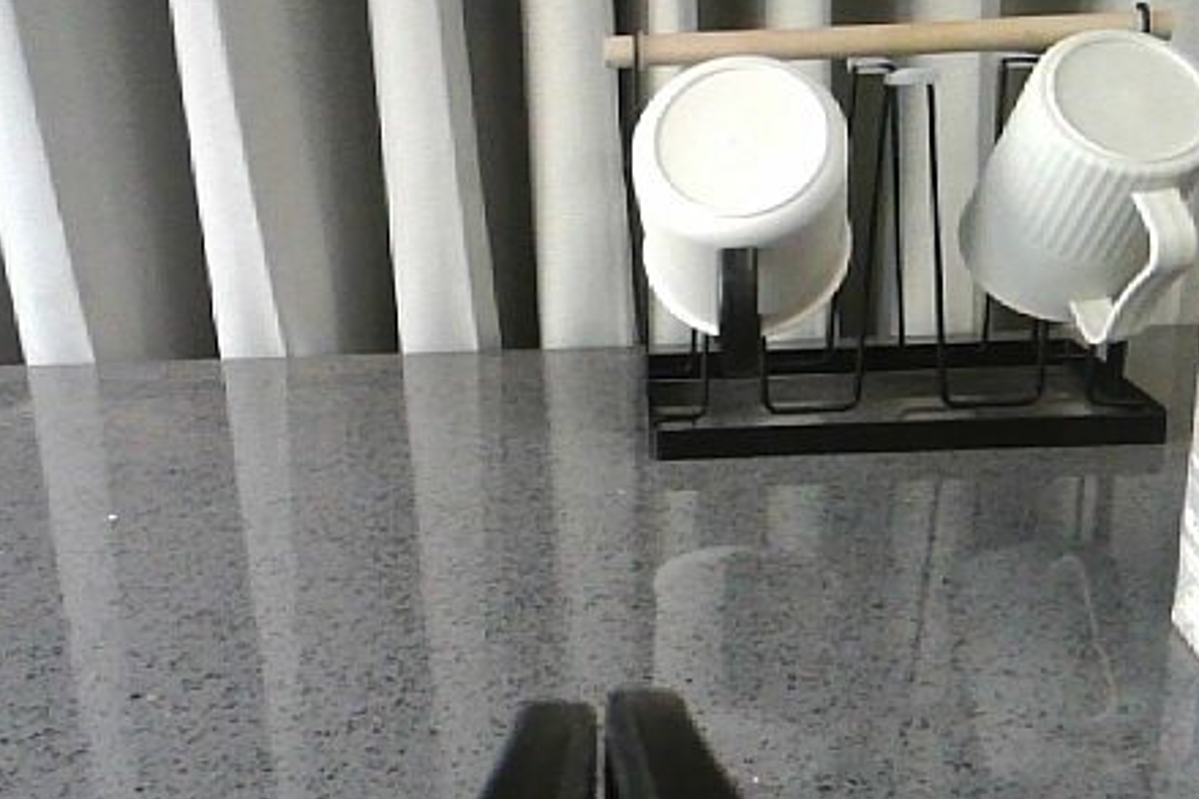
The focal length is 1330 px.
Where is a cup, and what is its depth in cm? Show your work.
Pixel: (1077, 230)
Edge pixels: (1041, 317), (1165, 44)
Size in pixels = sqrt((1165 - 1041)^2 + (317 - 44)^2) = 300 px
True size: about 11.6 cm
Distance = focal length * true size / size in pixels = 1330 * 11.6 / 300 = 51.4 cm
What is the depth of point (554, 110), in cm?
71.3
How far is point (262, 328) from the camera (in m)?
0.766
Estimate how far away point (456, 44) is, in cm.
70.7
